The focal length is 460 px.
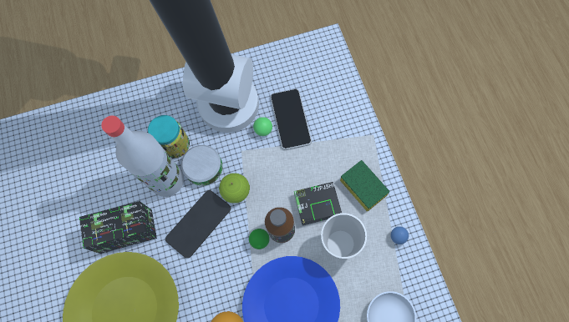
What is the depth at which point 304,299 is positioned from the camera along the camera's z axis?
925 mm

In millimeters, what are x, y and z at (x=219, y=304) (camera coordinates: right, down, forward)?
(-131, 292, 935)

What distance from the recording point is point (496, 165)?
5.606 ft

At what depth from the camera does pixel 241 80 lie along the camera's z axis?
3.015 feet

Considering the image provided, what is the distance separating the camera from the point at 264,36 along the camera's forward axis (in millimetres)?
1947

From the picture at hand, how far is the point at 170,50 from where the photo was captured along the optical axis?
194.6cm

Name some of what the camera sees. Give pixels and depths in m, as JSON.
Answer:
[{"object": "ball", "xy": [259, 238], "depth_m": 0.932}, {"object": "cup", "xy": [343, 235], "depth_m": 0.963}, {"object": "bottle", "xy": [280, 224], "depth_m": 0.859}, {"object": "bowl", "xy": [391, 317], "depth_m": 0.904}]

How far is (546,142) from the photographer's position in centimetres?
173.0

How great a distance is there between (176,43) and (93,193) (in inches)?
17.29

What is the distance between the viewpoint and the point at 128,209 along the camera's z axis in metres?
0.931

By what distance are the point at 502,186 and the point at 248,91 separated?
115.1 centimetres

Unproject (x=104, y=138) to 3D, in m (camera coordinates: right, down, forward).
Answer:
(-0.406, -0.050, 1.070)

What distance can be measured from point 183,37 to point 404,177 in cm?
118.5

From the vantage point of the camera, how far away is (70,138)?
1.075 meters

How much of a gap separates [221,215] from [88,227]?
0.852 ft
